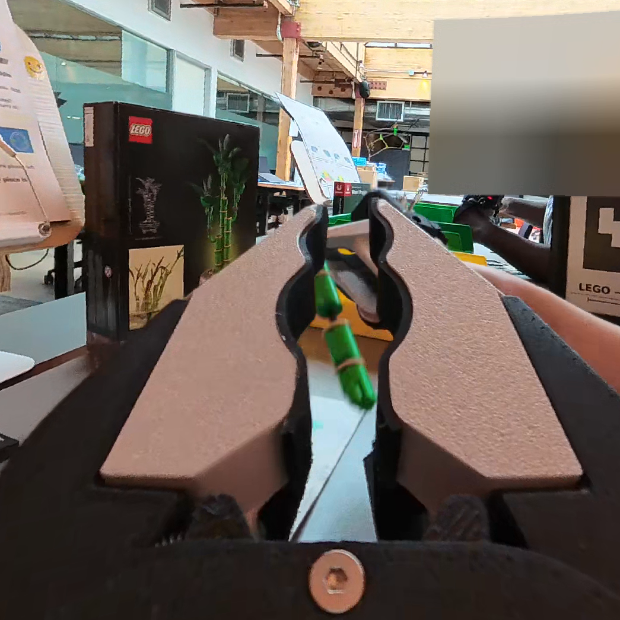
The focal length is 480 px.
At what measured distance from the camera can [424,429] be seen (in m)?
0.071

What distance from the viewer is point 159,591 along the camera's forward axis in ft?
0.182

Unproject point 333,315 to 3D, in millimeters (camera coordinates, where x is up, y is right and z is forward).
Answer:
(-1, 17, 303)

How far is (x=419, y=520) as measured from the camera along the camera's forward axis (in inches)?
11.57

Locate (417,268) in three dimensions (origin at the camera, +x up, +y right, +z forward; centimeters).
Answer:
(1.0, 2.4, 10.1)

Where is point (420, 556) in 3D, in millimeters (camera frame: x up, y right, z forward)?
(-26, 13, 55)

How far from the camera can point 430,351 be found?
8.3cm

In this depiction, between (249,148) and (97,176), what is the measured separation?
18.0 cm

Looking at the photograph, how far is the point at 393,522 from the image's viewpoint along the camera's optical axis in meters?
0.305

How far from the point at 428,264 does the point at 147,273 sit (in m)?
0.458

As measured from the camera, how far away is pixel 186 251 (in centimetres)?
54.6

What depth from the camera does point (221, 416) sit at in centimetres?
7.6

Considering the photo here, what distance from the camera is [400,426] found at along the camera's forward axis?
72 millimetres

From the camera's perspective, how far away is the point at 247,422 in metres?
0.075
